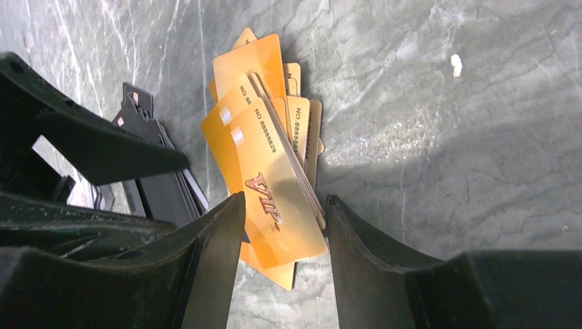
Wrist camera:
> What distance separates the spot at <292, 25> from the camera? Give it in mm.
Roughly 151 mm from the viewpoint.
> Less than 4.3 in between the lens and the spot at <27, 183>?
no
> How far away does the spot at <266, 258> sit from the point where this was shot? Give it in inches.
Maybe 6.7 in.
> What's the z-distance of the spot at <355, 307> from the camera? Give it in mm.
The camera is 78 mm from the spot at <355, 307>.
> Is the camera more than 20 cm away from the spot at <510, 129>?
no
